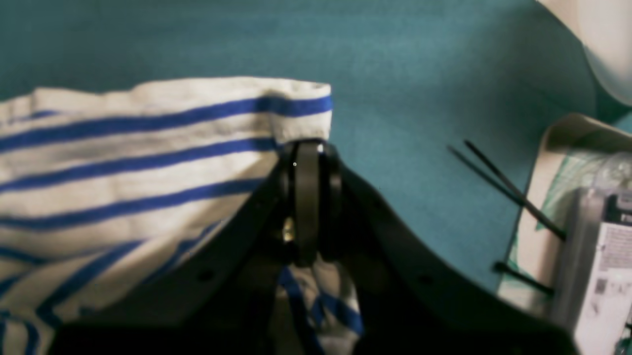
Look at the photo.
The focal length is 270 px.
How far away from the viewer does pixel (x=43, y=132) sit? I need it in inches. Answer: Approx. 3.8 inches.
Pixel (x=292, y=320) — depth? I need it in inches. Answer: Approx. 4.2 inches.
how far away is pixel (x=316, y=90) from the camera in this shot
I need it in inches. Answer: Approx. 4.1 inches.
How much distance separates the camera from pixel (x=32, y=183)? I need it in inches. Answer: Approx. 3.6 inches.
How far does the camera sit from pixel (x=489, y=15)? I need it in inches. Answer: Approx. 4.6 inches.
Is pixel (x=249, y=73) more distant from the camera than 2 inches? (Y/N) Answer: Y.
